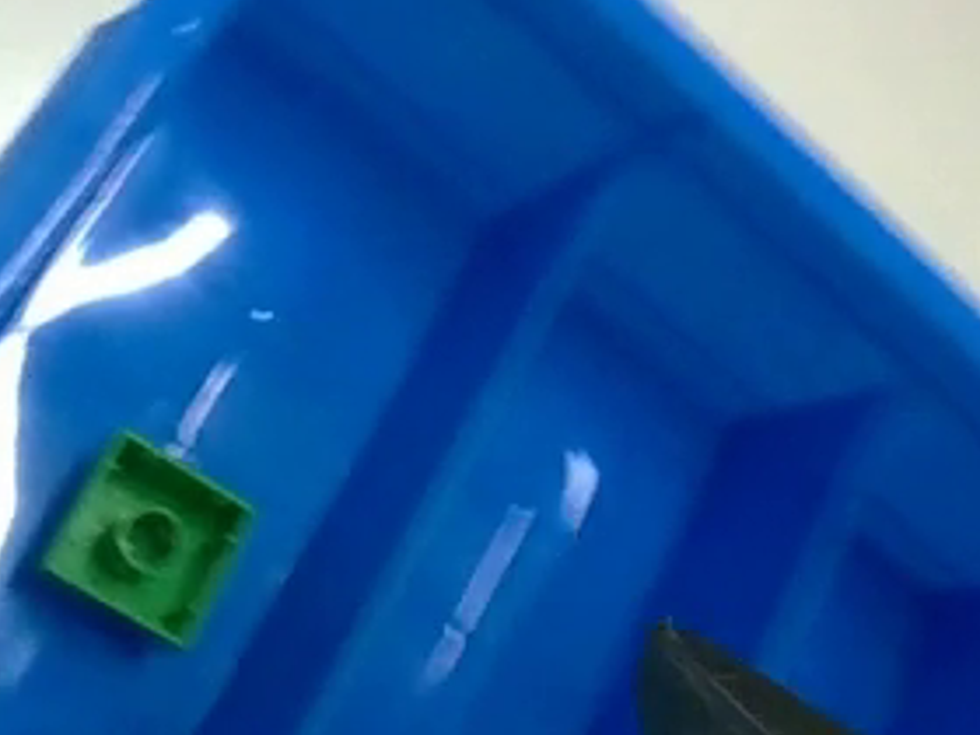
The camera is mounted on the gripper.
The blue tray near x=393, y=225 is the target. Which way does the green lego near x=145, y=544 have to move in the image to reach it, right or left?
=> right
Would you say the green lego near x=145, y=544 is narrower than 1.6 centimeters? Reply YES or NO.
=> NO
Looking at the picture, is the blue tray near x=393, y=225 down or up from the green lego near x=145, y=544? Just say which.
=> up
